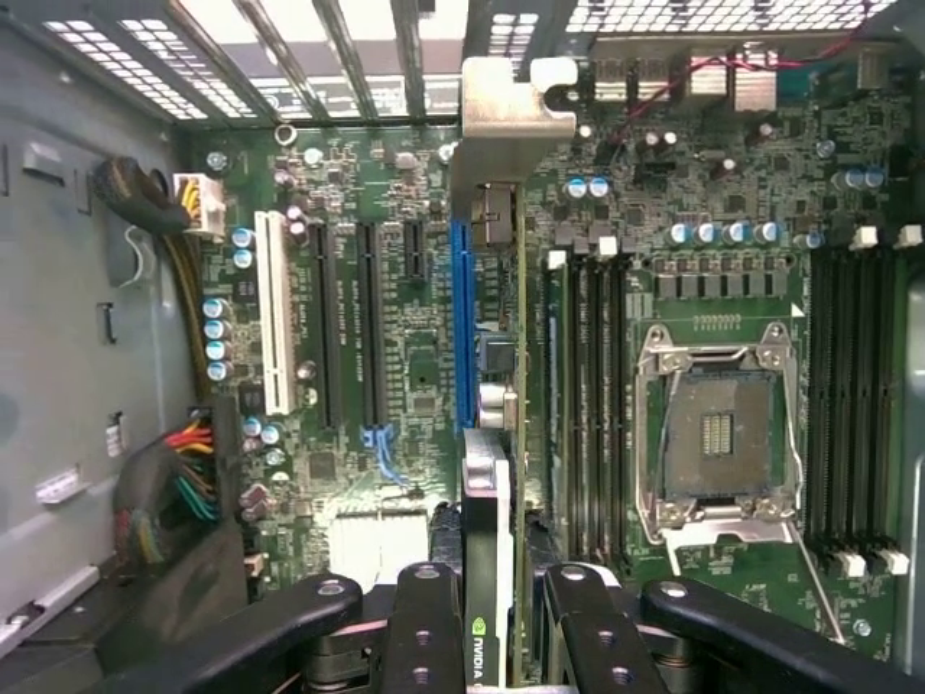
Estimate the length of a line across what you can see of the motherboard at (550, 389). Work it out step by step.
Actual size ≈ 30.5 cm
Endpoints: (238, 404), (897, 373)
Size in the image = √((897 − 238)² + (404 − 373)²) = 660 px
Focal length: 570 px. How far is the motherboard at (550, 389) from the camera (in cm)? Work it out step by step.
Distance = focal length × actual size / size in the image = 570 × 30.5 / 660 = 26.3 cm
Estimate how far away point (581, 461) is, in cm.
26.4
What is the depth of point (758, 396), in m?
0.26
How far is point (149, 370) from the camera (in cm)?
22.1
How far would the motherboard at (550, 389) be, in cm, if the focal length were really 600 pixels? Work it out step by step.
Distance = focal length × actual size / size in the image = 600 × 30.5 / 660 = 27.7 cm
